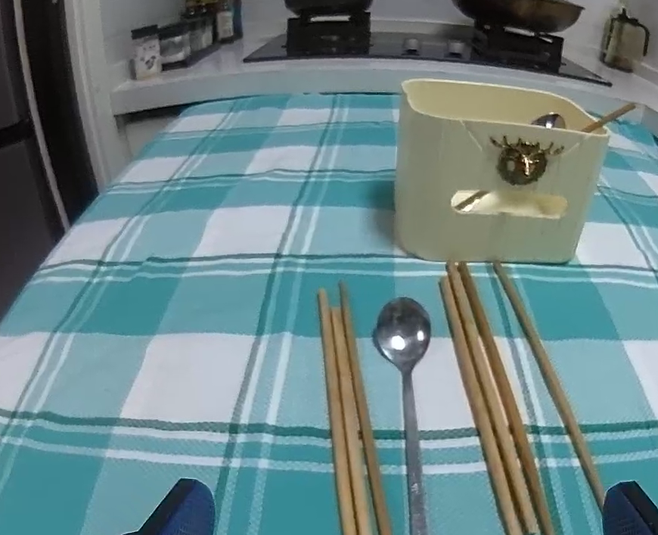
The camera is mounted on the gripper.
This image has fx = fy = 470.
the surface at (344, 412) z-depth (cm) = 25
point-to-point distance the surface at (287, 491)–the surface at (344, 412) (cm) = 6
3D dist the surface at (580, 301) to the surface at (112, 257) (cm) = 41
